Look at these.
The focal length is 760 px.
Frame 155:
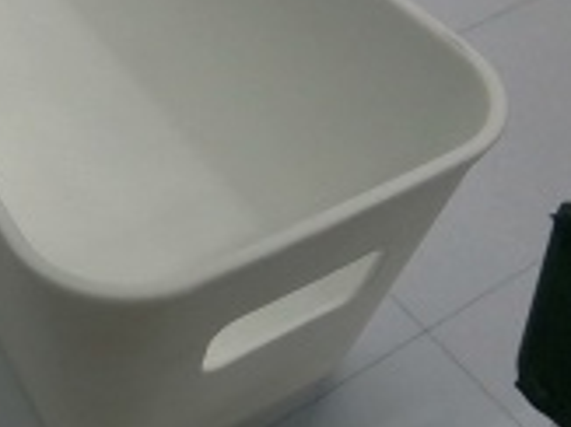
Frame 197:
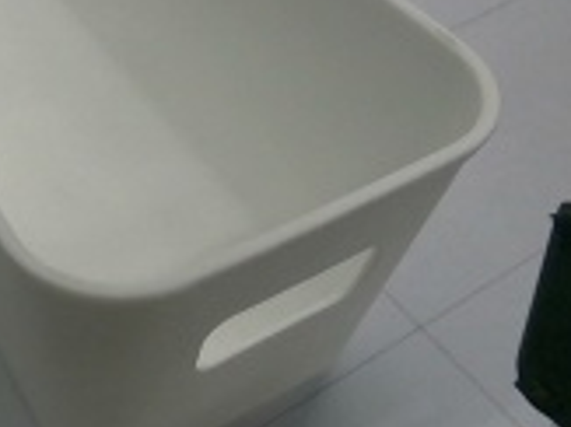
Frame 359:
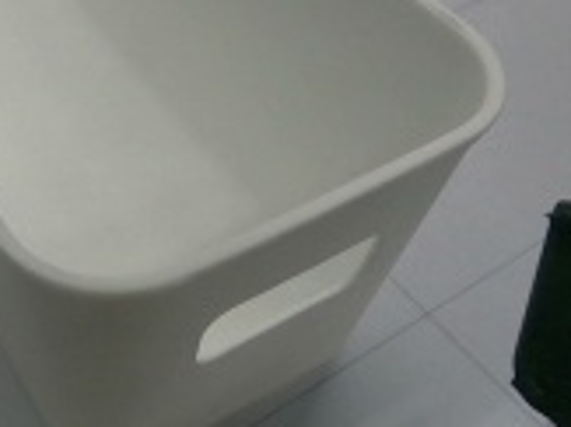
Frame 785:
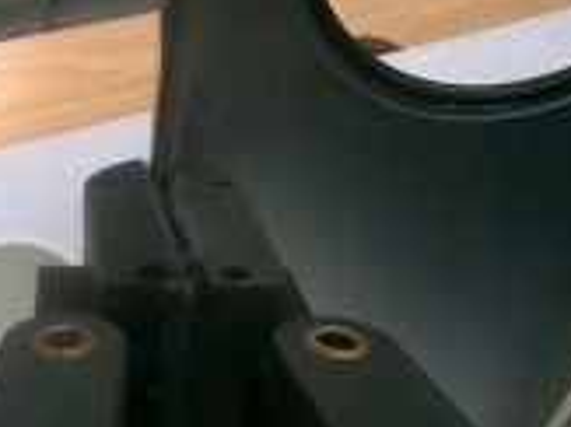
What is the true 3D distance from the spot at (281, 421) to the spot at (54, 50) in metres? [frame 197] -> 0.164 metres
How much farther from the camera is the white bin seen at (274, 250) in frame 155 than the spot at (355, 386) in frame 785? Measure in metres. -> 0.048 metres
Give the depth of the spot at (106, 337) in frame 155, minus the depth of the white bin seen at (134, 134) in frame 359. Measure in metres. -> -0.135 metres
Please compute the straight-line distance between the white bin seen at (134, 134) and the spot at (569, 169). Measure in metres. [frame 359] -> 0.141 metres
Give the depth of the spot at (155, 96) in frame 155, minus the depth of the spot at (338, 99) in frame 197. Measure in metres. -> 0.078 metres
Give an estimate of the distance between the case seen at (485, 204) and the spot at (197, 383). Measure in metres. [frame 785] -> 0.075 metres
